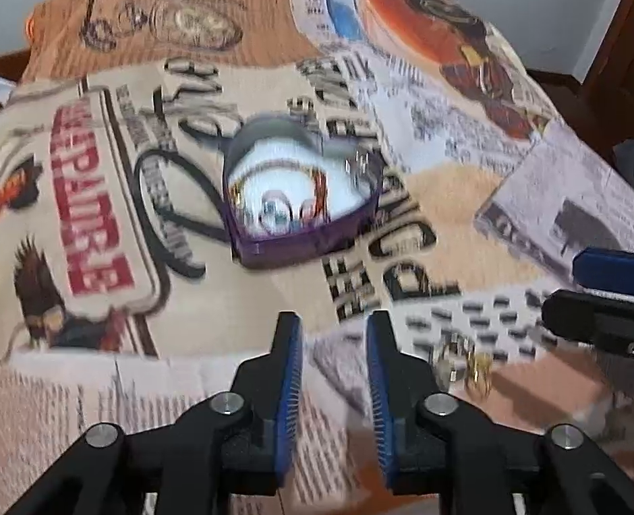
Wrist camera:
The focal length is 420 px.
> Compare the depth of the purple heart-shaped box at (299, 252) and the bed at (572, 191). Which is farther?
the bed
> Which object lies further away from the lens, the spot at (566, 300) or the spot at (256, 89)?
the spot at (256, 89)
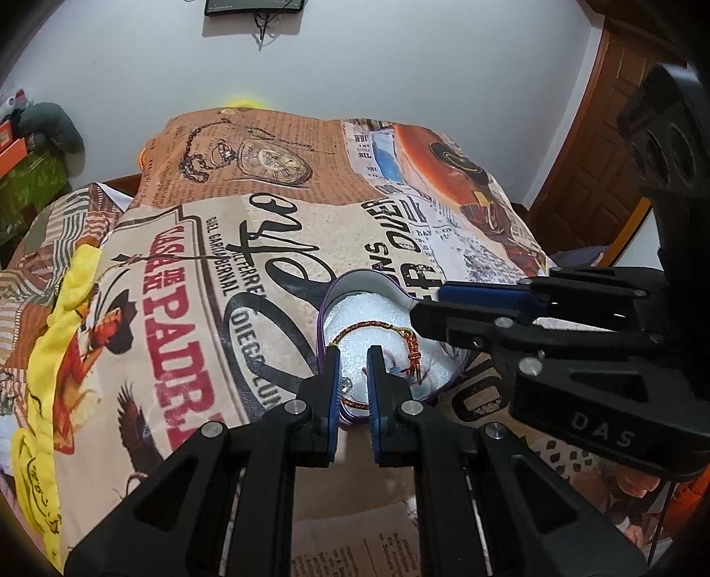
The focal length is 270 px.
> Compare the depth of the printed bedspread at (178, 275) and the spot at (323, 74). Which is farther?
the spot at (323, 74)
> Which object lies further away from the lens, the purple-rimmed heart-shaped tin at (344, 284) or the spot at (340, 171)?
the spot at (340, 171)
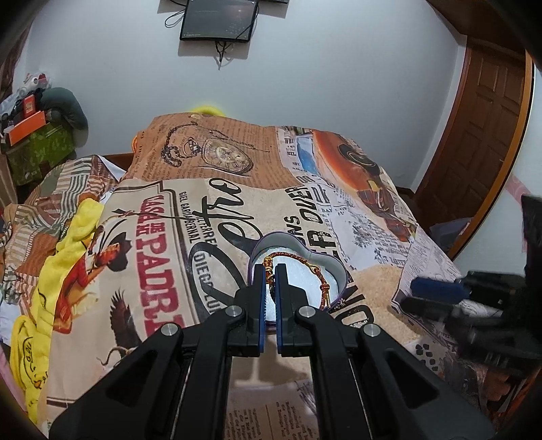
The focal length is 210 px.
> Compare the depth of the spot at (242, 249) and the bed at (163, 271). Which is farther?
the spot at (242, 249)
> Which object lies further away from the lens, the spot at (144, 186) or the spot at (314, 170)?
the spot at (314, 170)
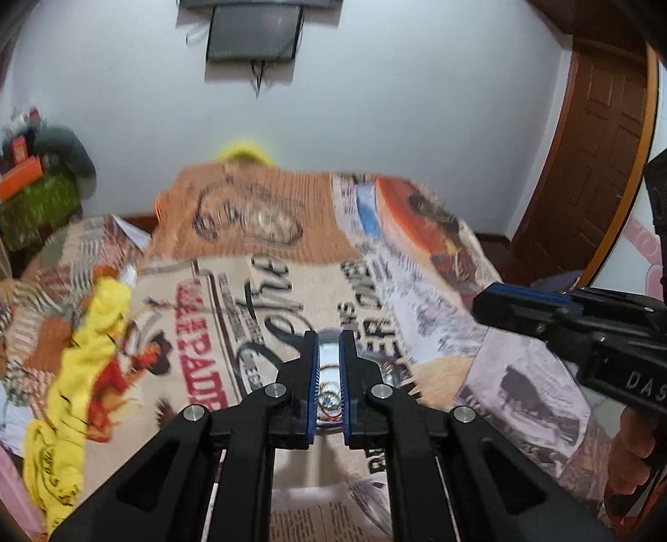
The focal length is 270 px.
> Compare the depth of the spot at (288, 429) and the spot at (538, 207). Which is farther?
the spot at (538, 207)
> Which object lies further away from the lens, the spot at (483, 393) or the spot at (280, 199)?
the spot at (280, 199)
